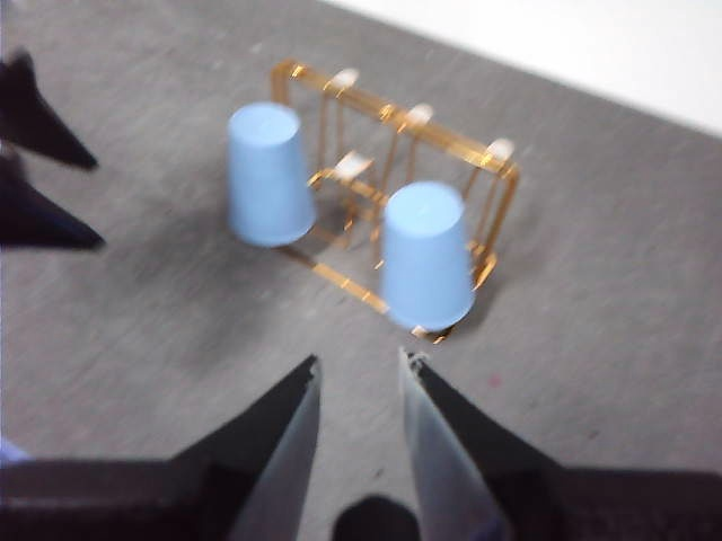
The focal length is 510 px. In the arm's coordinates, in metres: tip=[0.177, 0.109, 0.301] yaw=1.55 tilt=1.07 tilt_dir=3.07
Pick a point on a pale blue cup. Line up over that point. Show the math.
Pale blue cup: pixel (272, 213)
Spot straight below the gripper: below the picture
Gap right in the picture ≈ -0.065 m
Gap up in the picture ≈ 0.250 m
Picture right, in the arm's axes = (cos(yaw), sin(yaw)) = (cos(1.55), sin(1.55)) = (0.021, 1.000)
Picture up, in the arm's axes = (-sin(yaw), cos(yaw)) = (-1.000, 0.021)
Move = gap right × picture right + gap up × picture up = -0.065 × (0.021, 1.000) + 0.250 × (-1.000, 0.021) = (-0.251, -0.060) m
Target = tip + move = (0.177, 0.109) + (-0.251, -0.060) = (-0.074, 0.049) m
Length of the move = √((-0.251)² + (-0.060)²) = 0.258 m
Lined up before moving (within 0.02 m)? 0.258 ≥ 0.02, so no
